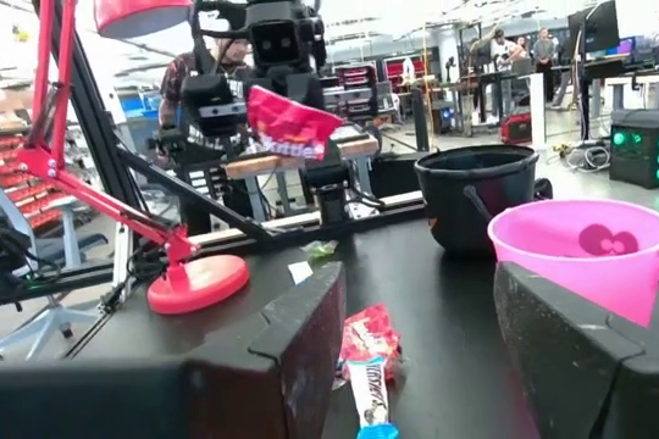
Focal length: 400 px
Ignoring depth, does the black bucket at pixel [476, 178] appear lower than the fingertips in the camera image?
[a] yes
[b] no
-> [b]
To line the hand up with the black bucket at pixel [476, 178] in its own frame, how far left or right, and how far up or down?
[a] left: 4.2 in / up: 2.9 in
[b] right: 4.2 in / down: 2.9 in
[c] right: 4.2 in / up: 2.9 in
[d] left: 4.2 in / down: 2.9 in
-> [b]
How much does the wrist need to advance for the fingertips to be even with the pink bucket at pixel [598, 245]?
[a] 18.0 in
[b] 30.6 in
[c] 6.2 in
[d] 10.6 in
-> [d]
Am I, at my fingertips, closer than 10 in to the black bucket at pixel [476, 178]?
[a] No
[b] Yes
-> [a]
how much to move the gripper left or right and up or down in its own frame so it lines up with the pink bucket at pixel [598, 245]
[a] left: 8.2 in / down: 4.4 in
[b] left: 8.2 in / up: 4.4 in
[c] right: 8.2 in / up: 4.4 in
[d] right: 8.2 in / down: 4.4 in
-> [d]
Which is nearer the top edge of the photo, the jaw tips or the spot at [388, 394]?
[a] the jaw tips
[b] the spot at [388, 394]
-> [a]
